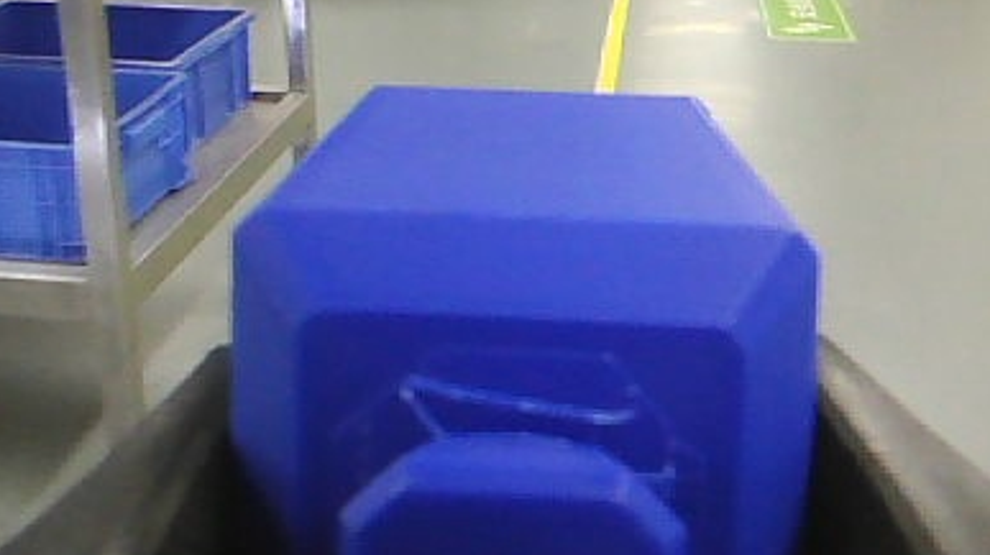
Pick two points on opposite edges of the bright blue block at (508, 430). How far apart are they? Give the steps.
Actual size ≈ 4.5 cm
Edge pixels: (232, 425), (815, 436)
Size in pixels = √((815 - 232)² + (436 - 425)²) = 583 px
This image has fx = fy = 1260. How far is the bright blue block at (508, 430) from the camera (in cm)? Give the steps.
Distance = focal length × actual size / size in pixels = 1260 × 4.5 / 583 = 9.7 cm
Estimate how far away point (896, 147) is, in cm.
311.1
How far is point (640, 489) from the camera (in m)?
0.086
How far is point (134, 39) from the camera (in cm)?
212.4
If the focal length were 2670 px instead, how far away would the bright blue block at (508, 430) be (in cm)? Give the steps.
Distance = focal length × actual size / size in pixels = 2670 × 4.5 / 583 = 20.6 cm
